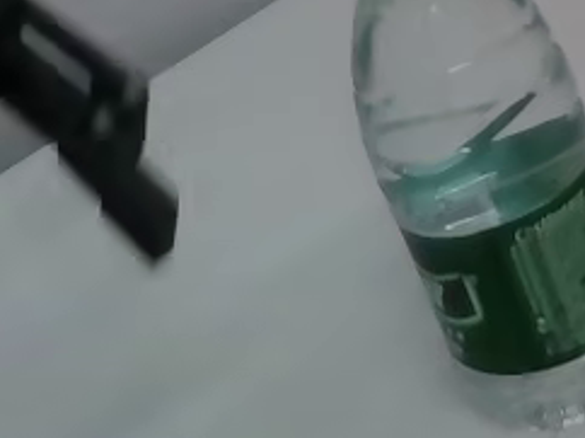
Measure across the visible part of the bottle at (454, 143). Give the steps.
Actual size ≈ 5.9 cm
Edge pixels: (376, 171), (581, 99)
Apparent size = √((581 − 376)² + (171 − 99)²) = 217 px
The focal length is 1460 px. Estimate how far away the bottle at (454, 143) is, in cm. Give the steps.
Depth = focal length × actual size / apparent size = 1460 × 5.9 / 217 = 39.7 cm
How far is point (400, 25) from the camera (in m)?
0.395
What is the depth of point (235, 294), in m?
0.606
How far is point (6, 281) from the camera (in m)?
0.709
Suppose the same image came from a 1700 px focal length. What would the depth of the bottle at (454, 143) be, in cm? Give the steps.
Depth = focal length × actual size / apparent size = 1700 × 5.9 / 217 = 46.2 cm
